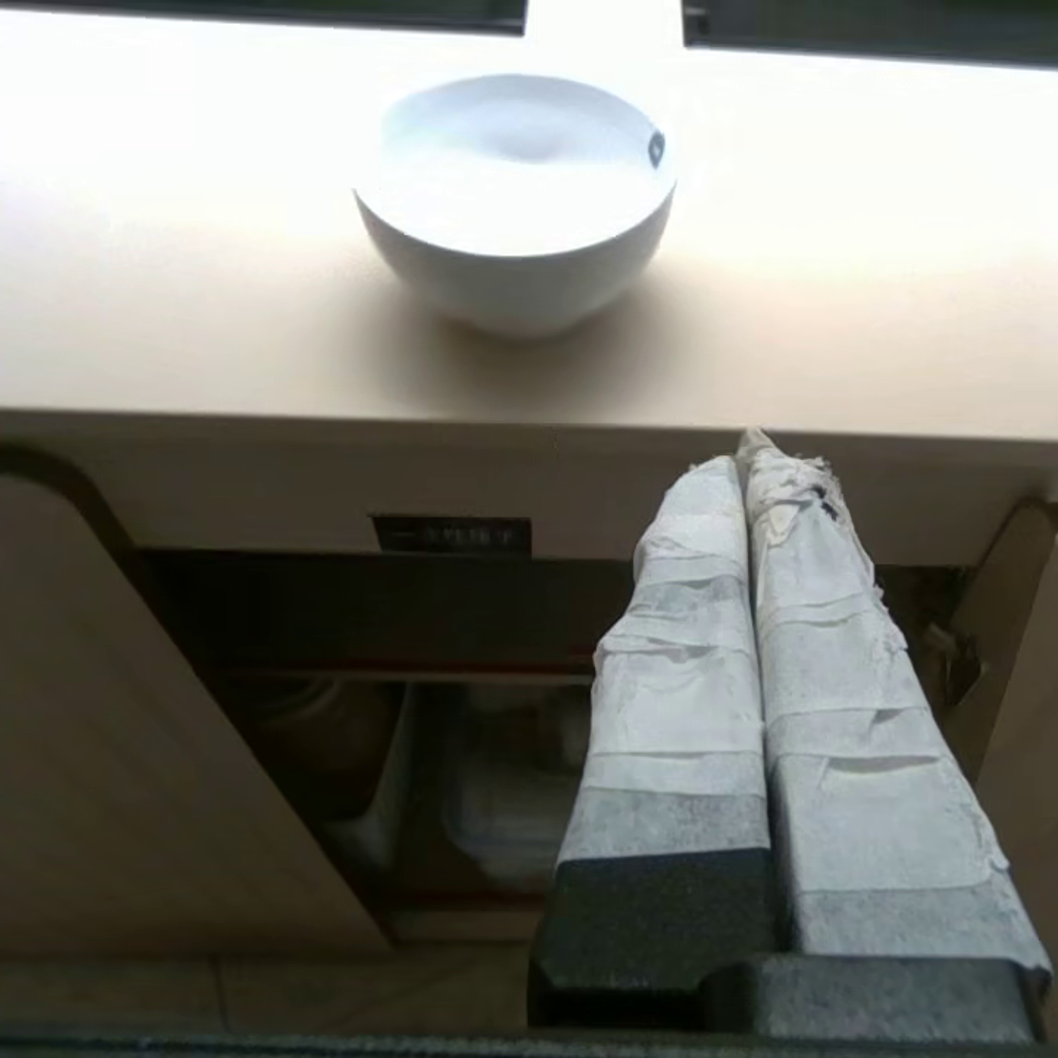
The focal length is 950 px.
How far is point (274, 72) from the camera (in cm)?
45.7
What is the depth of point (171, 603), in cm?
47.4
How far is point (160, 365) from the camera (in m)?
0.350
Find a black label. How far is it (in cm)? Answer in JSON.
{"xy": [410, 534], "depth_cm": 42.7}
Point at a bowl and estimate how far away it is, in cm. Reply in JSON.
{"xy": [516, 193], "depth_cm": 38.3}
